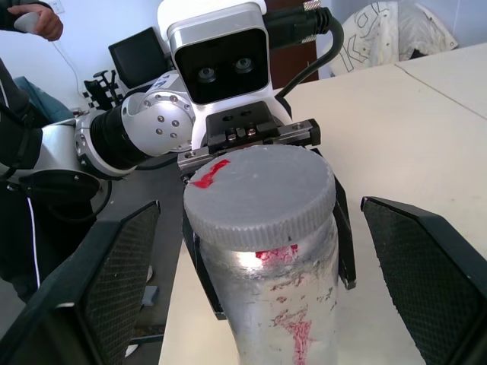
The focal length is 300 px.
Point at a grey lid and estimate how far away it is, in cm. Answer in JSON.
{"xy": [269, 195], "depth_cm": 8.2}
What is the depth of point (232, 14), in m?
0.13
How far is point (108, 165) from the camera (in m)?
0.27
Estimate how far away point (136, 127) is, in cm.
24.2
